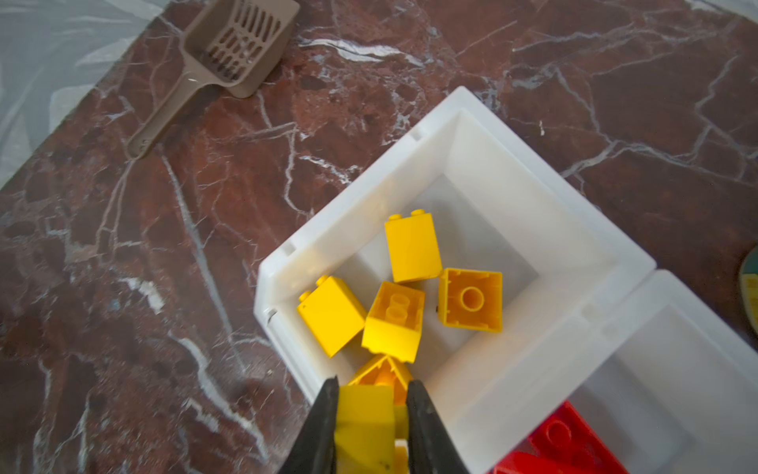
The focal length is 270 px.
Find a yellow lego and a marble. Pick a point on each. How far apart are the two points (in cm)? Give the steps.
Yellow lego: pixel (411, 237), depth: about 17.7 cm
Marble: pixel (146, 380), depth: about 22.1 cm
Offset in the image plane: about 24.1 cm
Depth offset = 22.1 - 17.7 = 4.4 cm
Distance = sqrt(offset in the image plane^2 + depth offset^2) = sqrt(24.1^2 + 4.4^2) = 24.5 cm
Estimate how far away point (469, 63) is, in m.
0.231
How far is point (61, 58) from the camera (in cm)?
30.5
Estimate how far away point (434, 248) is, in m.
0.173
